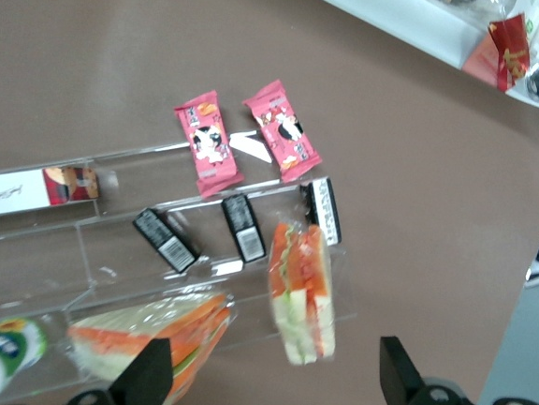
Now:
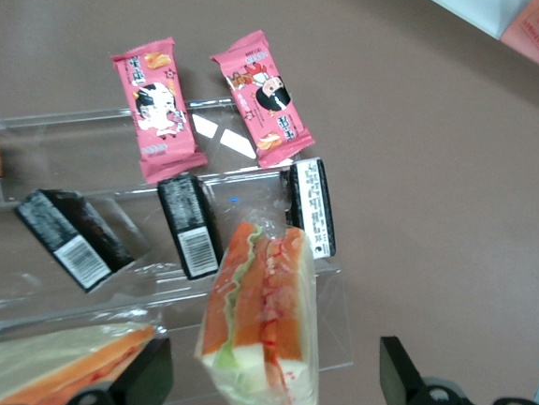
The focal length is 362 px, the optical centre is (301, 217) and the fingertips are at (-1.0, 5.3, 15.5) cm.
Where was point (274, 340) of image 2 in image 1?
[311, 288]
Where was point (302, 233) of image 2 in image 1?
[319, 229]
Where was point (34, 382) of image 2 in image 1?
[173, 321]
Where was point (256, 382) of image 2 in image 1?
[301, 315]
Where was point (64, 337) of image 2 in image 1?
[173, 300]
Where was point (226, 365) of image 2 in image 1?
[286, 303]
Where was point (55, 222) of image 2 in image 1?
[158, 229]
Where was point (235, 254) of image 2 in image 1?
[279, 244]
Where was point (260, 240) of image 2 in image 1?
[293, 234]
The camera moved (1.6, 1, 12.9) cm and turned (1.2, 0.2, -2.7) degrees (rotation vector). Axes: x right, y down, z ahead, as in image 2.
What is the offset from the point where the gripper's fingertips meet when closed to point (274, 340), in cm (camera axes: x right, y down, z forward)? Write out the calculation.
Match in image 1: (311, 288)
Lens distortion: small
Without the rotation = (311, 288) rotated by (-1.2, -0.2, 2.7) degrees = (306, 296)
Disparity in y = 296 - 340 = -44 px
Pixels from centre = 296 - 217 = 79 px
Depth = (focal length × move down - pixels from centre × move ahead) / disparity = (362 × 1 - 79 × 12.9) / (-44) = (362 - 1019.1) / (-44) = -657.1 / (-44) = 14.9 cm
Right of the camera = (x - centre x) × depth / focal length = (274 - 301) × 14.9 / 362 = -1.1 cm
Down from the camera = (y - centre y) × depth / focal length = (340 - 217) × 14.9 / 362 = 5.1 cm
From the fingertips = (right, down, depth) - fingertips = (-1.1, 5.1, 14.9) - (-1.0, 5.3, 15.5) = (-0.1, -0.2, -0.6) cm
Between the fingers? yes
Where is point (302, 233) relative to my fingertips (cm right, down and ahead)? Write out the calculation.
Match in image 1: (319, 229)
Lens distortion: small
Without the rotation = (319, 229) rotated by (-1.2, -0.2, 2.7) degrees = (317, 237)
Disparity in x = 317 - 302 = 15 px
Pixels from centre = 317 - 301 = 16 px
Depth = (focal length × move right - pixels from centre × move ahead) / disparity = (362 × 1.6 - 16 × 12.9) / 15 = (579.2 - 206.4) / 15 = 372.8 / 15 = 24.9 cm
Right of the camera = (x - centre x) × depth / focal length = (302 - 301) × 24.9 / 362 = 0.1 cm
Down from the camera = (y - centre y) × depth / focal length = (233 - 217) × 24.9 / 362 = 1.1 cm
From the fingertips = (right, down, depth) - fingertips = (0.1, 1.1, 24.9) - (-1.0, 5.3, 15.5) = (1.1, -4.2, 9.4) cm
Between the fingers? no
